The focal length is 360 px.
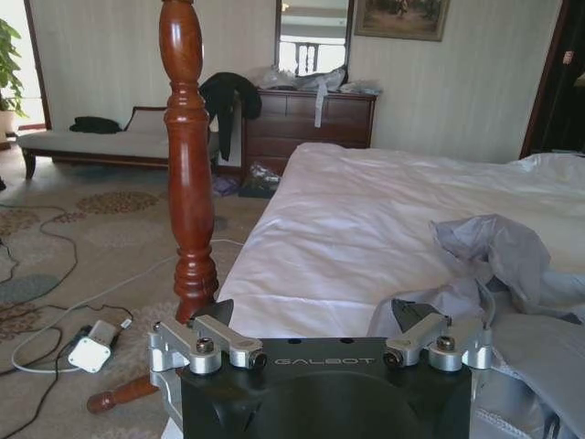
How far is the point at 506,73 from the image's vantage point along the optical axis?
3393 mm

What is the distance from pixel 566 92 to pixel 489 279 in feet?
12.25

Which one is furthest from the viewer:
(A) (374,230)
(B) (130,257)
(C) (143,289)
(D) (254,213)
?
(D) (254,213)

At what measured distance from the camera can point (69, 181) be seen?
3.23 m

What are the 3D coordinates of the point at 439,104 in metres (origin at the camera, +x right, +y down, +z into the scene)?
(1.425, -1.177, 3.532)

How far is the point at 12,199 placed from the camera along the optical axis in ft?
8.85

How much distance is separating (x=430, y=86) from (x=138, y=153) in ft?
9.18

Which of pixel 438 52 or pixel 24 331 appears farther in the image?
pixel 438 52

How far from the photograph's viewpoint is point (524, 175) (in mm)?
1524

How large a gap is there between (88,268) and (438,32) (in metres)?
3.44

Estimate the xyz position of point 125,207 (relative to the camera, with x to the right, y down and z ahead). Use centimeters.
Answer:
(-126.6, -12.8, 269.3)

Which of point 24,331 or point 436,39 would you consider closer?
point 24,331

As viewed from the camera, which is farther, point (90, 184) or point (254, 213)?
point (90, 184)

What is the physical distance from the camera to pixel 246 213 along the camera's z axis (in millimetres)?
2729

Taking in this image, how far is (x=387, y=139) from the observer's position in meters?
3.67

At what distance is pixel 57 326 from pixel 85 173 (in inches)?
103.34

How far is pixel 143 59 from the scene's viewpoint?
3.55 m

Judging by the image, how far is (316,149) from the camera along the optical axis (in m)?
1.66

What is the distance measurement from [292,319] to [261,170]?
2.97 m

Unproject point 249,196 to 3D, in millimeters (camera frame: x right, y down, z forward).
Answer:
(-384, -242, 3121)

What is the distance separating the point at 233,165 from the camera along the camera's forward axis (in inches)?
143.56

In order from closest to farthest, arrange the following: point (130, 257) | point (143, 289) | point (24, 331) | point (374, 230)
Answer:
1. point (374, 230)
2. point (24, 331)
3. point (143, 289)
4. point (130, 257)

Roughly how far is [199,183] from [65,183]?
3.03 m
